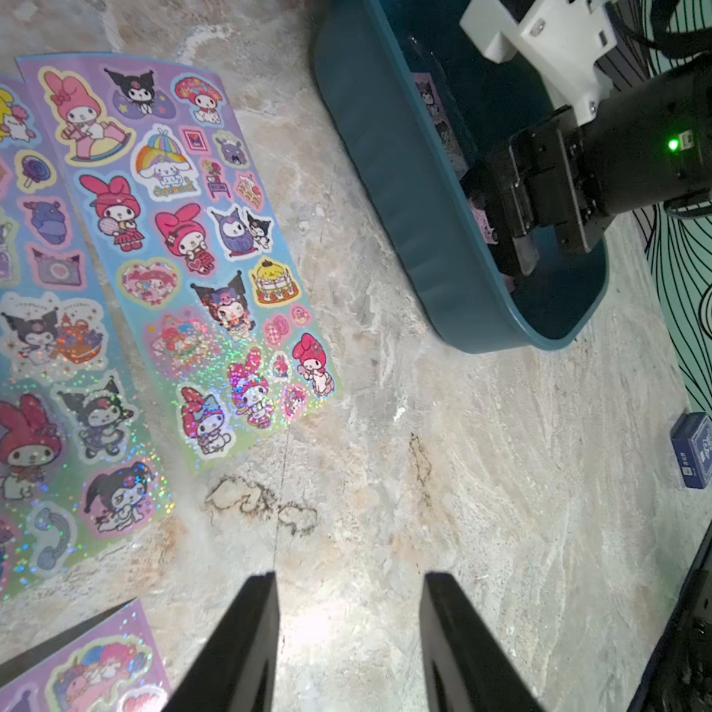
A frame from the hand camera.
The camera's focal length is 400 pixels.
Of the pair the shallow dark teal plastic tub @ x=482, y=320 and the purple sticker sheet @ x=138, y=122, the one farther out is the shallow dark teal plastic tub.
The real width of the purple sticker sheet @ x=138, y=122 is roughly 8.7 cm.
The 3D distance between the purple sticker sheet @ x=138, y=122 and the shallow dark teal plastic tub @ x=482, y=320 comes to 19.7 cm.
